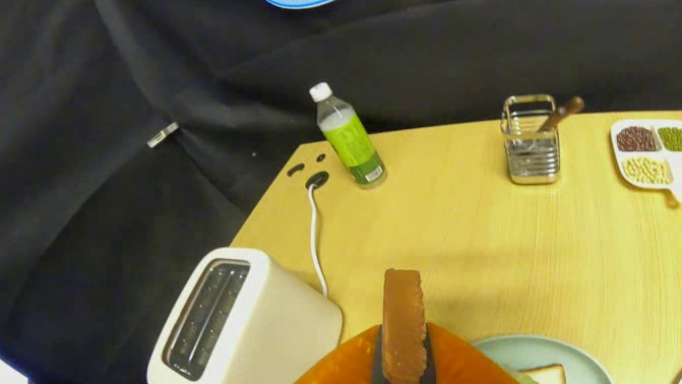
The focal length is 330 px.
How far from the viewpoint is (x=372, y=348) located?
0.12m

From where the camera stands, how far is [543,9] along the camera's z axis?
408mm

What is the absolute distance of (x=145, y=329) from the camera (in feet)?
2.49

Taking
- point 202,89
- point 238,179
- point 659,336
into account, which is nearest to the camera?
point 659,336

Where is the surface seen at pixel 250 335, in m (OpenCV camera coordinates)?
(-0.082, 0.136, 0.251)

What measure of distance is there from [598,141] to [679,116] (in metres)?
0.21

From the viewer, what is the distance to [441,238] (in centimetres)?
43.2

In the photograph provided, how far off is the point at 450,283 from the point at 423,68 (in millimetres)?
471

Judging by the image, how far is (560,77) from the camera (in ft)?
1.60

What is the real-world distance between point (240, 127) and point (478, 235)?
76.3 centimetres

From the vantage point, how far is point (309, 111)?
80.7 centimetres

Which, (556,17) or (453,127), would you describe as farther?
(453,127)

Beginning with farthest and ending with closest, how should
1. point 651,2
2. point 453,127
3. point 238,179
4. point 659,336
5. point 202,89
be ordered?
point 238,179 → point 202,89 → point 453,127 → point 651,2 → point 659,336

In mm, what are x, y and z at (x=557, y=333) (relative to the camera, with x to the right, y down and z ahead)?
(208, 166, 253)

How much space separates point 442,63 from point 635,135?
38.6 centimetres

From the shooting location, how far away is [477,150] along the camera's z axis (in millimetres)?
549

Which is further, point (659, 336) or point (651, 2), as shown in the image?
point (651, 2)

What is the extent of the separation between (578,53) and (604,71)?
0.07m

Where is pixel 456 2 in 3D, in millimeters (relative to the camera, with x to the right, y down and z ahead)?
(182, -385, 469)

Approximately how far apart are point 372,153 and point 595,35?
1.571 ft

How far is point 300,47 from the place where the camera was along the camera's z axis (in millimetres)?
668

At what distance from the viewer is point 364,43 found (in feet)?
1.99

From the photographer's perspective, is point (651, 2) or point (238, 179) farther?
point (238, 179)
